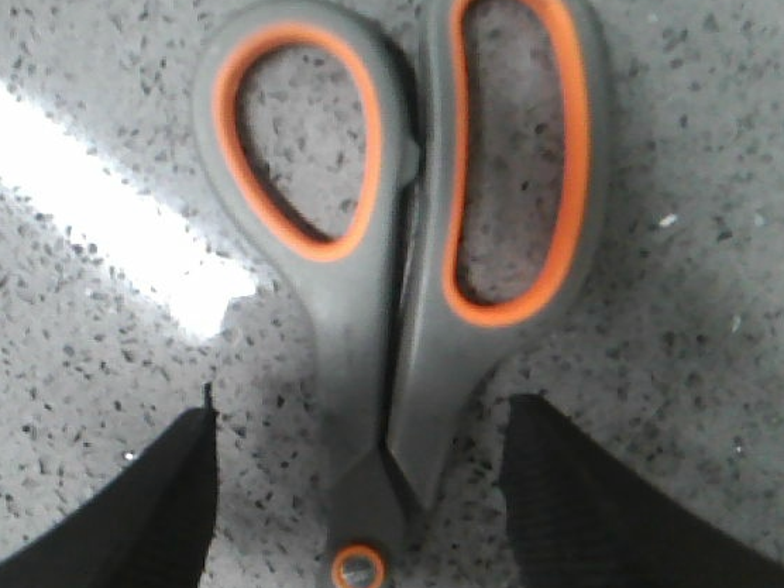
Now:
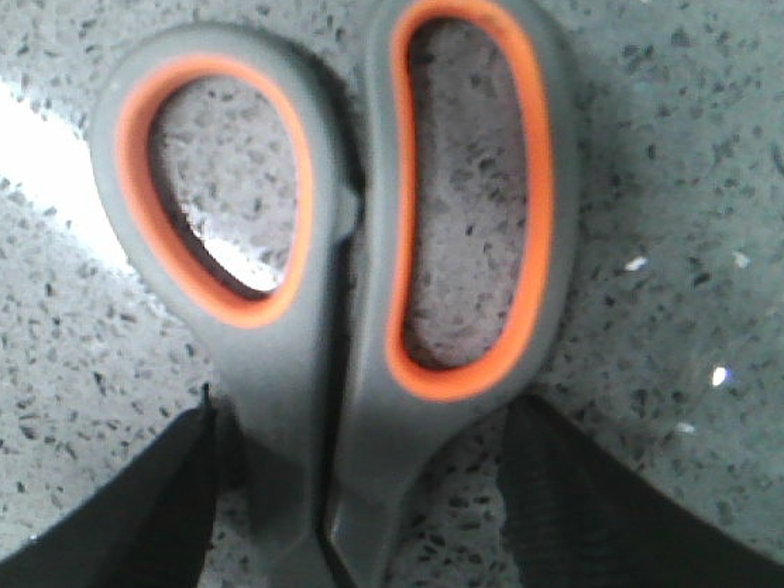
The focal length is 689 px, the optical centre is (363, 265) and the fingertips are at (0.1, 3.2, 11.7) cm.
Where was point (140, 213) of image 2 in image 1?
[233, 161]
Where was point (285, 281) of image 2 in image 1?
[356, 220]
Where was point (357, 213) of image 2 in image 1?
[419, 162]
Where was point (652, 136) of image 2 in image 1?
[684, 107]
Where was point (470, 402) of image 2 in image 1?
[515, 328]
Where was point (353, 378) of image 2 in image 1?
[413, 306]
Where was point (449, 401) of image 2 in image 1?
[496, 327]
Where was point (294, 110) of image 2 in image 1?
[366, 72]
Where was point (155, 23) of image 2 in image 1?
out of view
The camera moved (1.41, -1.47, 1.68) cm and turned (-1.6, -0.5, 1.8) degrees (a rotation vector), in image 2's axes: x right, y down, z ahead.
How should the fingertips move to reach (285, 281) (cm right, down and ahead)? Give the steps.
Same point in image 1: (356, 220)
Lens distortion: small
Corrected for the turn = (356, 220) rotated by (1.6, 0.5, -1.8) degrees = (360, 201)
Disparity in y = 201 − 281 = -80 px
Pixels from centre = 201 − 265 = -64 px
Depth = (focal length × move down − pixels from centre × move ahead) ÷ disparity = (689 × (-1.47) − (-64) × 1.68) ÷ (-80) = (-1012.83 − (-107.52)) ÷ (-80) = -905.31 ÷ (-80) = 11.3 cm
Right of the camera = (x − centre x) × depth ÷ focal length = (285 − 363) × 11.3 ÷ 689 = -1.3 cm
Down from the camera = (y − centre y) × depth ÷ focal length = (281 − 265) × 11.3 ÷ 689 = 0.3 cm
Offset = (right, down, depth) − fingertips = (-1.3, 0.3, 11.3) − (0.1, 3.2, 11.7) = (-1.4, -2.9, -0.4) cm
Would closing now pinch that exact spot? no
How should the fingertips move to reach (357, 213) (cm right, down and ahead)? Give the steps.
Same point in image 1: (419, 162)
Lens distortion: small
Corrected for the turn = (419, 162) rotated by (1.6, 0.5, -1.8) degrees = (422, 140)
Disparity in y = 140 − 213 = -73 px
Pixels from centre = 140 − 265 = -125 px
Depth = (focal length × move down − pixels from centre × move ahead) ÷ disparity = (689 × (-1.47) − (-125) × 1.68) ÷ (-73) = (-1012.83 − (-210)) ÷ (-73) = -802.83 ÷ (-73) = 11.0 cm
Right of the camera = (x − centre x) × depth ÷ focal length = (357 − 363) × 11.0 ÷ 689 = -0.1 cm
Down from the camera = (y − centre y) × depth ÷ focal length = (213 − 265) × 11.0 ÷ 689 = -0.8 cm
Offset = (right, down, depth) − fingertips = (-0.1, -0.8, 11.0) − (0.1, 3.2, 11.7) = (-0.2, -4.0, -0.7) cm
Would closing now pinch that exact spot? no
